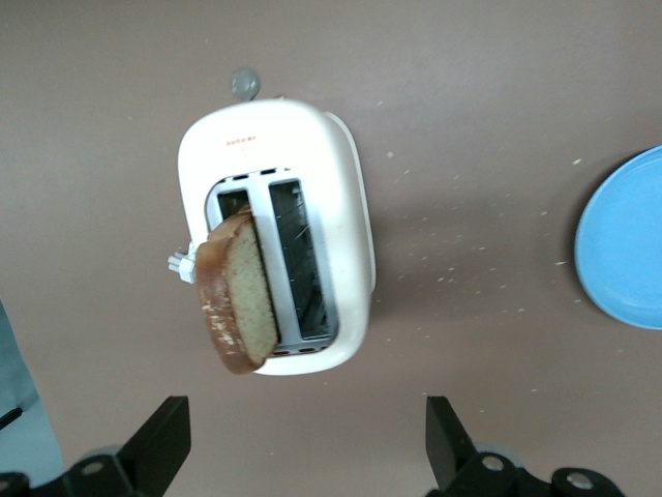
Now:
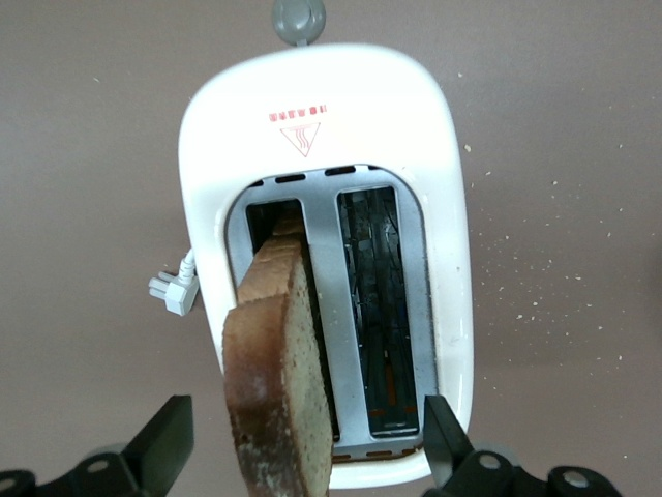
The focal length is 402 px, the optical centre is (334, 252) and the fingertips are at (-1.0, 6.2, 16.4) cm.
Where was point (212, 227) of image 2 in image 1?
[198, 208]
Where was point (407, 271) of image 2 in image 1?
[311, 230]
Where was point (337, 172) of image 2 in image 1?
[266, 172]
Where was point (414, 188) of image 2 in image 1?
[310, 180]
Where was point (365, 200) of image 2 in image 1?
[286, 189]
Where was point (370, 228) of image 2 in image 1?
[292, 206]
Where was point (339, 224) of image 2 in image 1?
[271, 203]
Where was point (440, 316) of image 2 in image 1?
[331, 256]
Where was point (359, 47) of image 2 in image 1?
[275, 101]
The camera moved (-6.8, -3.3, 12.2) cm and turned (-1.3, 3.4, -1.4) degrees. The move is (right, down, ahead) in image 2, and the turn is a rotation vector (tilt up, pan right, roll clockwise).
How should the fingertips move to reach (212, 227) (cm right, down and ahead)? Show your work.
Same point in image 1: (198, 208)
Lens distortion: small
Corrected for the turn = (198, 208) rotated by (1.3, -3.4, 1.4) degrees = (172, 194)
Shift in x = 172 − 212 = -40 px
Pixels from centre = 172 − 334 = -162 px
Depth = (focal length × move right − pixels from centre × move ahead) ÷ shift = (402 × (-6.8) − (-162) × 12.2) ÷ (-40) = (-2733.6 − (-1976.4)) ÷ (-40) = -757.2 ÷ (-40) = 18.9 cm
Right of the camera = (x − centre x) × depth ÷ focal length = (212 − 334) × 18.9 ÷ 402 = -5.7 cm
Down from the camera = (y − centre y) × depth ÷ focal length = (227 − 252) × 18.9 ÷ 402 = -1.2 cm
Offset = (right, down, depth) − fingertips = (-5.7, -1.2, 18.9) − (-1.0, 6.2, 16.4) = (-4.7, -7.4, 2.5) cm
Between the fingers? no
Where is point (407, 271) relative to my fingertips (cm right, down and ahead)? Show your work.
Same point in image 1: (311, 230)
Lens distortion: small
Corrected for the turn = (311, 230) rotated by (1.3, -3.4, 1.4) degrees = (288, 220)
Shift in x = 288 − 407 = -119 px
Pixels from centre = 288 − 334 = -46 px
Depth = (focal length × move right − pixels from centre × move ahead) ÷ shift = (402 × (-6.8) − (-46) × 12.2) ÷ (-119) = (-2733.6 − (-561.2)) ÷ (-119) = -2172.4 ÷ (-119) = 18.3 cm
Right of the camera = (x − centre x) × depth ÷ focal length = (407 − 334) × 18.3 ÷ 402 = 3.3 cm
Down from the camera = (y − centre y) × depth ÷ focal length = (271 − 252) × 18.3 ÷ 402 = 0.9 cm
Offset = (right, down, depth) − fingertips = (3.3, 0.9, 18.3) − (-1.0, 6.2, 16.4) = (4.3, -5.3, 1.9) cm
Between the fingers? no
